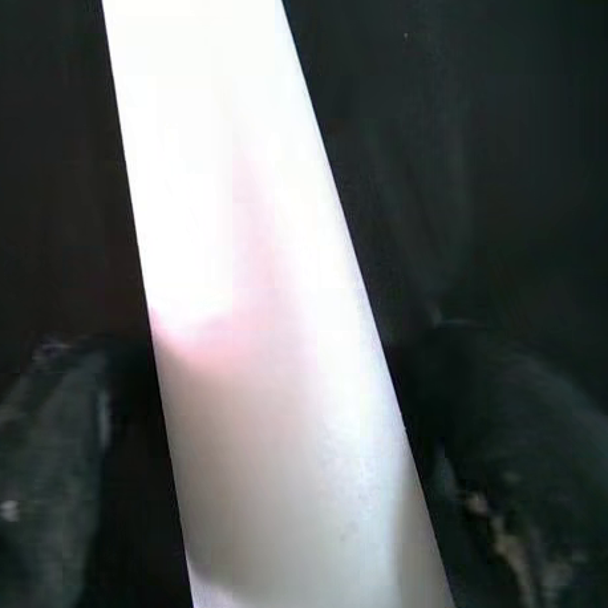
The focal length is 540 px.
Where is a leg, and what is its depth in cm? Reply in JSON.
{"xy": [259, 324], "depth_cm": 7.9}
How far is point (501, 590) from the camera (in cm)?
6.3
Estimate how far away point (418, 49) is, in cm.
11.3
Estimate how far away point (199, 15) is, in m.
0.10
